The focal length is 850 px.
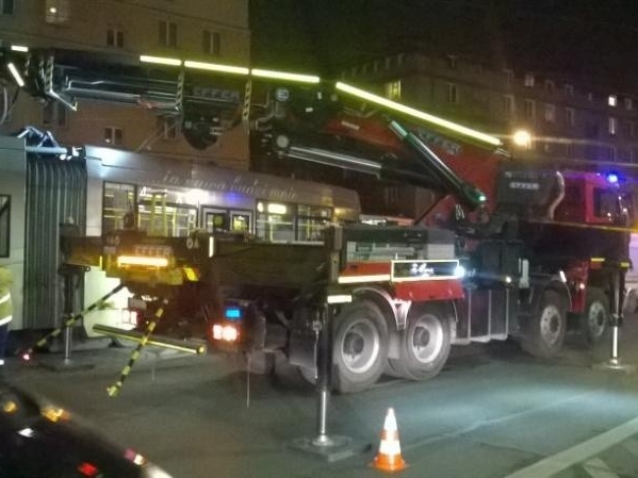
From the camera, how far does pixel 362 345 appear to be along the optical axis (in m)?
10.0

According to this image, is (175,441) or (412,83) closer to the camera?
(175,441)

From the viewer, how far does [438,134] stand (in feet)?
40.4

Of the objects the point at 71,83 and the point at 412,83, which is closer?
the point at 71,83

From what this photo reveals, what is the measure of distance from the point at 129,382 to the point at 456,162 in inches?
227

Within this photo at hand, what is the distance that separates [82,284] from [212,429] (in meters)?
4.96

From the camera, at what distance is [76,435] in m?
3.32

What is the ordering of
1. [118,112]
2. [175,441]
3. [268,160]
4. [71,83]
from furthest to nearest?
[118,112] → [268,160] → [71,83] → [175,441]

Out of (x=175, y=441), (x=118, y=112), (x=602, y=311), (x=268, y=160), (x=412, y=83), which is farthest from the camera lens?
(x=412, y=83)

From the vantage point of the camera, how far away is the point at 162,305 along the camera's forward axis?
10.2m

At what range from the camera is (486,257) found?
1278 centimetres

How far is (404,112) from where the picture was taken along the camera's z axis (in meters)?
11.2

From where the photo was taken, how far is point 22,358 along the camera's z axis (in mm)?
11823

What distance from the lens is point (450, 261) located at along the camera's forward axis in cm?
1106

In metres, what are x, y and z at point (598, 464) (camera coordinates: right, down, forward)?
(2.32, 1.88, 7.01)

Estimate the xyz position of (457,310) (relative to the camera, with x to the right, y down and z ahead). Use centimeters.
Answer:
(189, 97, 1157)

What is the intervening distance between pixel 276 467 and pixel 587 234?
28.9ft

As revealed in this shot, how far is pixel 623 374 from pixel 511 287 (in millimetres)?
1988

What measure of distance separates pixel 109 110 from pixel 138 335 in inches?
1153

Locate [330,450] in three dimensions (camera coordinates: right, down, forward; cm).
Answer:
(10, 178, 717)

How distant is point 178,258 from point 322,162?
8.17ft

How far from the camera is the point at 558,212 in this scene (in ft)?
45.9
